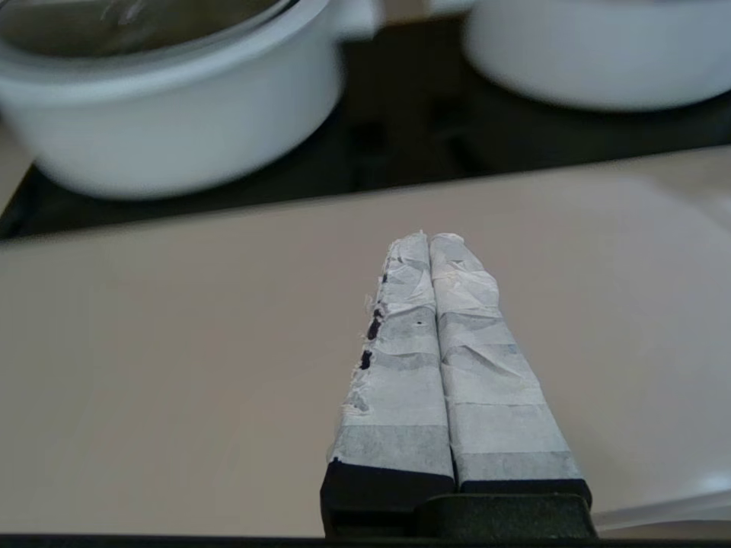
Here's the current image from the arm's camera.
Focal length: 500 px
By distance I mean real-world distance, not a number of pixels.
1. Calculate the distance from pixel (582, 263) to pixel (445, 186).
136 millimeters
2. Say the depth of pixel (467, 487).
72 millimeters
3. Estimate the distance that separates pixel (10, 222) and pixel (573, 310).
480 millimeters
